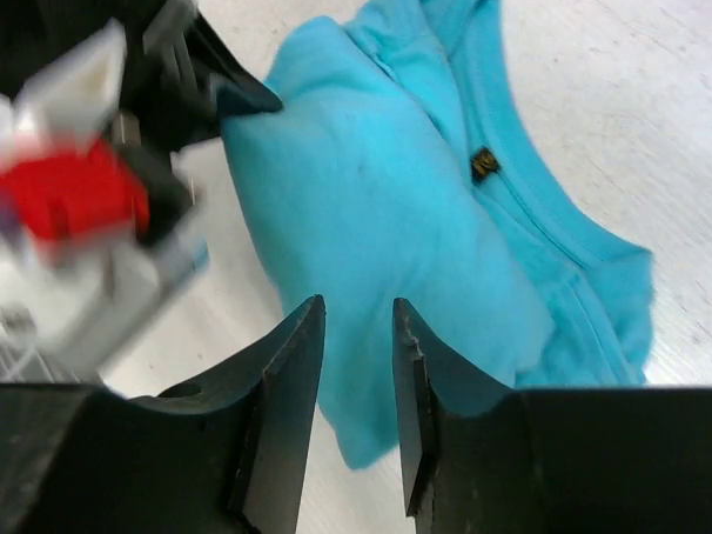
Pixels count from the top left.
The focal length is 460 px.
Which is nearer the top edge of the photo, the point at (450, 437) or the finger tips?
the finger tips
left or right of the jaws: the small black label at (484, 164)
right
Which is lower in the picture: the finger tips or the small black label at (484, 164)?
the finger tips
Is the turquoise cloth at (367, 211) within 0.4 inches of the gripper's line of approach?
nope
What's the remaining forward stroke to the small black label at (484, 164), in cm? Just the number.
11.5
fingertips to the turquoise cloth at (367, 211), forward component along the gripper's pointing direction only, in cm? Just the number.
6.6
